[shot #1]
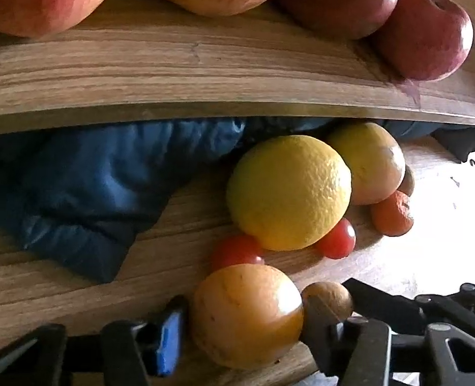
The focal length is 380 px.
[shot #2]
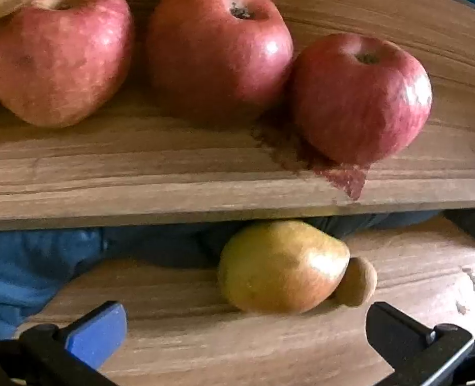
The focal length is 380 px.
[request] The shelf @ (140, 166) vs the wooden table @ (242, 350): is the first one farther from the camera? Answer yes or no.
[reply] no
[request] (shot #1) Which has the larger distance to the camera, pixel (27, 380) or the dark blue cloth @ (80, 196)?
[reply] dark blue cloth @ (80, 196)
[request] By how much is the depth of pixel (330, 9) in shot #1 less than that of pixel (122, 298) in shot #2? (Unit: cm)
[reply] 2.8
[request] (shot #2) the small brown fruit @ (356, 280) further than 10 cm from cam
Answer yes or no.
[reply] yes
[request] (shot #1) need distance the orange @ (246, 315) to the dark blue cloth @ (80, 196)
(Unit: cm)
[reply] 7.6
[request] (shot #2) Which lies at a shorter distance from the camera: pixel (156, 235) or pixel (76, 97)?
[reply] pixel (76, 97)
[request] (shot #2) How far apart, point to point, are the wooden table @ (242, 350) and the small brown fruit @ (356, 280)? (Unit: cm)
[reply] 7.4
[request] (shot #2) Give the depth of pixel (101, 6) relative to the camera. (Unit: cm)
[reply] 12.4
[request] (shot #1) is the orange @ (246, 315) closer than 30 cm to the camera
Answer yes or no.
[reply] yes
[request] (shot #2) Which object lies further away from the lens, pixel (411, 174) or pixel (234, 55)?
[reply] pixel (411, 174)
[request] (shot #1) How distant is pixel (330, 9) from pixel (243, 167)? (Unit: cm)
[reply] 8.7
